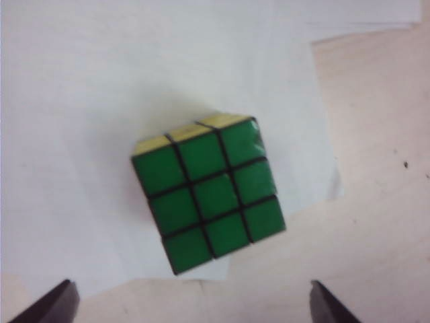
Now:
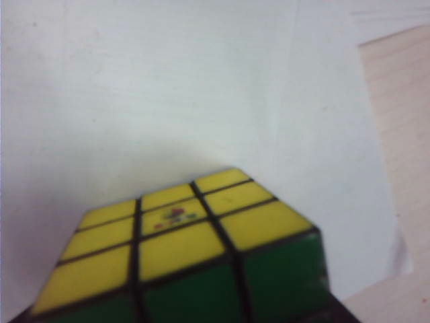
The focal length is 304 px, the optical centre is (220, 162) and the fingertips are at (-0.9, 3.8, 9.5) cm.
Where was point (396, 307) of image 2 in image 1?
[334, 223]
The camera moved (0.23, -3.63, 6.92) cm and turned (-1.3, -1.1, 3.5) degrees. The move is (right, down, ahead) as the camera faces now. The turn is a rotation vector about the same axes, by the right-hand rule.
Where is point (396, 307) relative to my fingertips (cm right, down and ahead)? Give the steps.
Match in image 1: (334, 223)
Lens distortion: small
Without the rotation = (334, 223) rotated by (1.3, 1.1, -3.5) degrees = (344, 209)
Parallax in y = 209 - 307 = -98 px
Pixels from centre = 209 - 162 = 47 px
Depth = (focal length * move down - pixels from centre * move ahead) / parallax = (304 * (-3.63) - 47 * 6.92) / (-98) = (-1103.52 - 325.24) / (-98) = -1428.76 / (-98) = 14.6 cm
Right of the camera = (x - centre x) * depth / focal length = (396 - 220) * 14.6 / 304 = 8.5 cm
Down from the camera = (y - centre y) * depth / focal length = (307 - 162) * 14.6 / 304 = 7.0 cm
Offset = (right, down, depth) - fingertips = (8.5, 7.0, 14.6) - (-0.9, 3.8, 9.5) = (9.4, 3.2, 5.1) cm
Between the fingers? no
